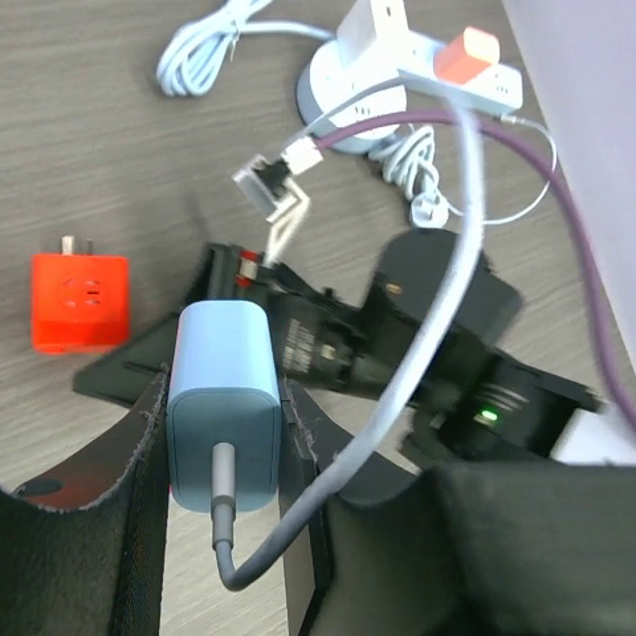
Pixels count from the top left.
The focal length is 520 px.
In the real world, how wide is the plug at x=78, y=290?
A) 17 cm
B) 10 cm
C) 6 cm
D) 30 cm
C
